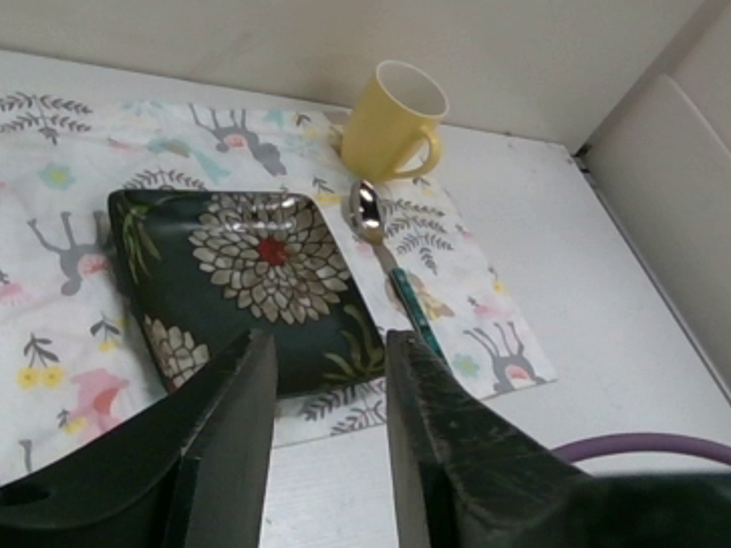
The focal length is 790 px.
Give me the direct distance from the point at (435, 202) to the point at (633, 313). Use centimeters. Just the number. 26.2
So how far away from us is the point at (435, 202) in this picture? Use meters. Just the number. 0.831
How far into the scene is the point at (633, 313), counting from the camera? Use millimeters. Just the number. 887
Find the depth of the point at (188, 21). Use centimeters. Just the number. 71.2
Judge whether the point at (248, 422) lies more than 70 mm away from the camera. Yes
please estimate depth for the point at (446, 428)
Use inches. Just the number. 3.7
